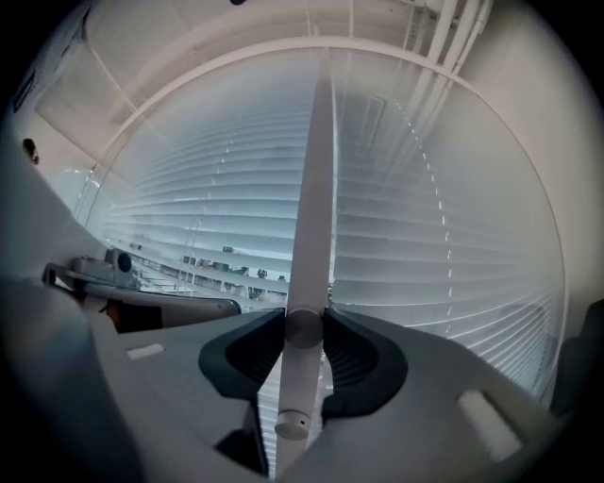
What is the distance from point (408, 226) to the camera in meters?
0.148

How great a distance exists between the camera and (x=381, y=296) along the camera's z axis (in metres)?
0.132

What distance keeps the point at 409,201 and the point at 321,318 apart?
174 millimetres

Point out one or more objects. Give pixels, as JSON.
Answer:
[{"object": "white tilt wand", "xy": [300, 378]}]

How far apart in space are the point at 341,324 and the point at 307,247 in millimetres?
57

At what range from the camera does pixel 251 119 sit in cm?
23.7

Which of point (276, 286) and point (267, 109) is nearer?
point (276, 286)

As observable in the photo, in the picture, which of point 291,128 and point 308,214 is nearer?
point 308,214

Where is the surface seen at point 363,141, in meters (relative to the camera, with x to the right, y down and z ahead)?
(0.094, -0.151, 0.187)

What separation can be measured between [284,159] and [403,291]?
0.230 m

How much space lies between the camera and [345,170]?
0.174 meters

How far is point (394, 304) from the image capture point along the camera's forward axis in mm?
128

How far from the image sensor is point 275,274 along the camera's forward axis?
0.153m

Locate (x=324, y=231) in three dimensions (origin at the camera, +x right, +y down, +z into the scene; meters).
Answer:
(0.016, -0.006, 0.109)

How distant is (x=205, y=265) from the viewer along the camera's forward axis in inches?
6.40

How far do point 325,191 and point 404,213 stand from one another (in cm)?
11.3

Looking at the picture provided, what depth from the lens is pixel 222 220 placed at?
0.582 ft

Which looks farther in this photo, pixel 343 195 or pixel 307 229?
pixel 343 195
